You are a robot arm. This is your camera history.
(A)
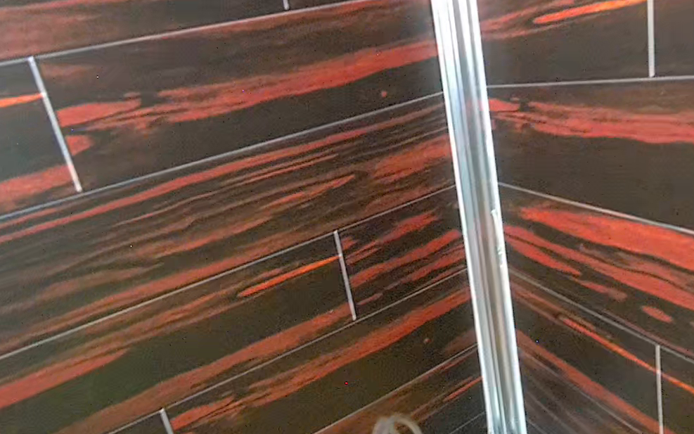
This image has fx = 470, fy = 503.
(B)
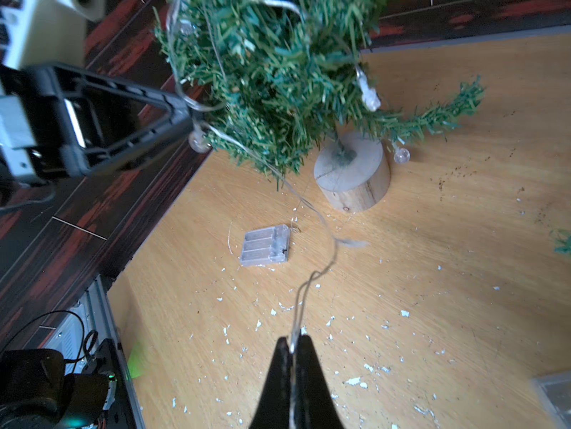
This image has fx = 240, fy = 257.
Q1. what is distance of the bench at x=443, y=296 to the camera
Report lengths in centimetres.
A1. 23.7 centimeters

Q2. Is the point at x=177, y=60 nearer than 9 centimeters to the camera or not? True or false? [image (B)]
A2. False

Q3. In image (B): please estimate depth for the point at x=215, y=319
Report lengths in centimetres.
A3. 36.9 centimeters

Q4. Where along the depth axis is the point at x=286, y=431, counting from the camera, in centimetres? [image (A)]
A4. 58.1 centimeters

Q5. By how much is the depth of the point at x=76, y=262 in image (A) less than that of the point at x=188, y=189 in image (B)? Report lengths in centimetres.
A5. 14.6 centimeters

